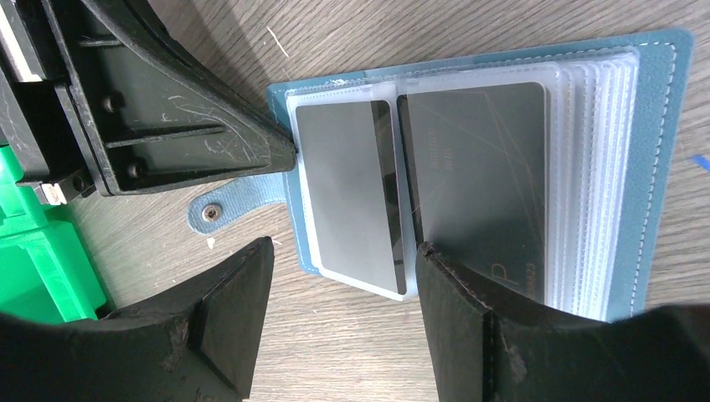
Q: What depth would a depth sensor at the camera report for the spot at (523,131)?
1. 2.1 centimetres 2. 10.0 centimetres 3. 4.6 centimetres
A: 2
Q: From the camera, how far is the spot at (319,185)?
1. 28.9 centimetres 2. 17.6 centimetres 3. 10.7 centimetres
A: 2
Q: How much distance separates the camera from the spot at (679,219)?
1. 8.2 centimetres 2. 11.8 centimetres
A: 2
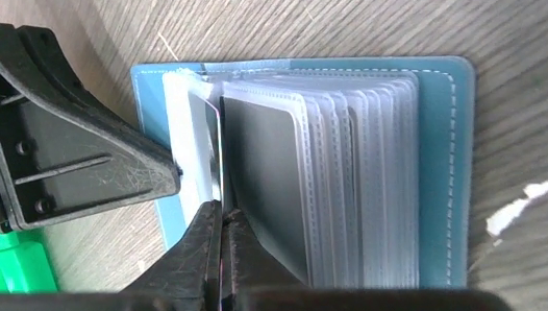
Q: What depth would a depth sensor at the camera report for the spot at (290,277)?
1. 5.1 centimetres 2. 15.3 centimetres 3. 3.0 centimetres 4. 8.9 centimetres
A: 4
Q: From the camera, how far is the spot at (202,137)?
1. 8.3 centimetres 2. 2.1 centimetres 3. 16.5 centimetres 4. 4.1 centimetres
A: 3
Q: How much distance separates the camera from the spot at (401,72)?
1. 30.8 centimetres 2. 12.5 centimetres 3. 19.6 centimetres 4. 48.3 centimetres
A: 2
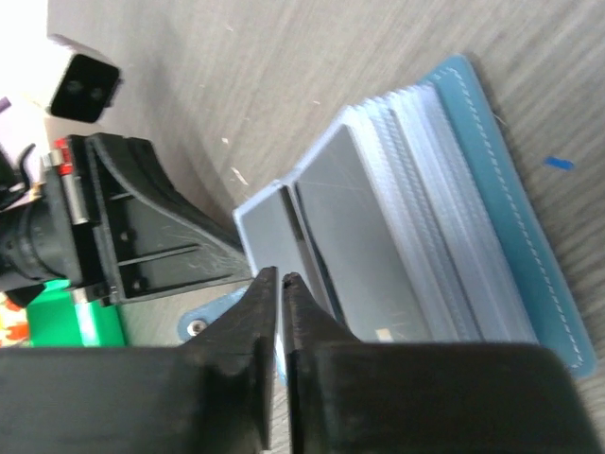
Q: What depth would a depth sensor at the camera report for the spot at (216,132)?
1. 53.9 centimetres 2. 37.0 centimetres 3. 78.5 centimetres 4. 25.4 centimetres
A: 4
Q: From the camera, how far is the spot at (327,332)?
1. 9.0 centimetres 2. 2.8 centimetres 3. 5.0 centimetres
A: 1
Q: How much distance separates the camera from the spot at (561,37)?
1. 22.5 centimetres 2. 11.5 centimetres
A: 2
